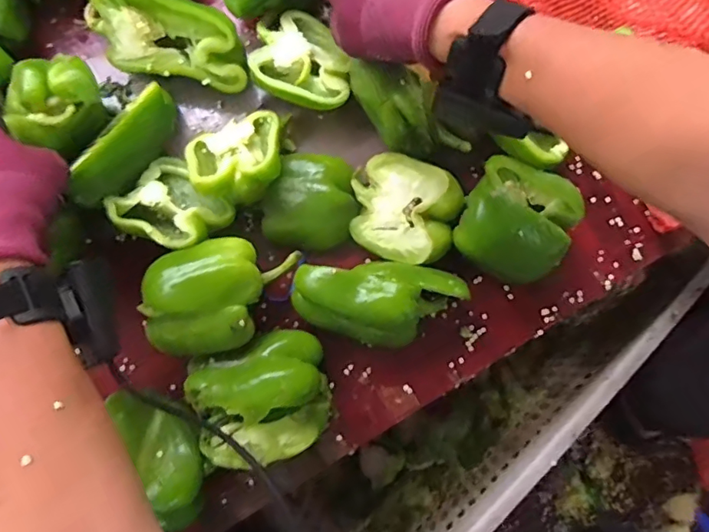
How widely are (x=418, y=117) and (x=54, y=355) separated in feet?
1.003

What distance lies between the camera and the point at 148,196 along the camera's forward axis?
1.483 feet

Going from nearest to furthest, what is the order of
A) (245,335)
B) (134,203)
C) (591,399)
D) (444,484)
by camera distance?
1. (245,335)
2. (134,203)
3. (591,399)
4. (444,484)

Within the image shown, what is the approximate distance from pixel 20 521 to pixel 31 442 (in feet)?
0.116

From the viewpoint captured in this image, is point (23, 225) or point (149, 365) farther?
point (149, 365)

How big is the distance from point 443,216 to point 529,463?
26.7 cm

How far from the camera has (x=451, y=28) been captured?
31.1cm

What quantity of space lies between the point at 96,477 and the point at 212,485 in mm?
187

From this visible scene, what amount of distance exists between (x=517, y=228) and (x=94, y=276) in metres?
0.367

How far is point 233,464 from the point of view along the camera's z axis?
388 mm

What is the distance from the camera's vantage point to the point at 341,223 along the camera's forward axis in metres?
0.460

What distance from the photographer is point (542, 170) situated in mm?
435

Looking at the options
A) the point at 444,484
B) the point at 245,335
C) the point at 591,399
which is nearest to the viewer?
the point at 245,335

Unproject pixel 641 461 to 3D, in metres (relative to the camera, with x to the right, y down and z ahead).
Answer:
(0.416, 0.281, 0.789)

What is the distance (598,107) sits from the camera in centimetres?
27.8

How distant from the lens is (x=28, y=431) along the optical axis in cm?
26.6

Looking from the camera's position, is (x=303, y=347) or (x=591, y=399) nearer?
(x=303, y=347)

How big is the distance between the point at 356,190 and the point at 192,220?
13.8cm

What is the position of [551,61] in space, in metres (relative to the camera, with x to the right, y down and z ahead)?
(0.108, -0.113, 0.287)

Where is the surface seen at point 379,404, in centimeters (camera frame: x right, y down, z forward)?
(2.1, 11.6, 45.7)

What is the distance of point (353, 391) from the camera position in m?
0.458

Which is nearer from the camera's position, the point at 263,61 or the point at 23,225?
the point at 23,225

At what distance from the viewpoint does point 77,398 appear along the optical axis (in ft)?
0.961
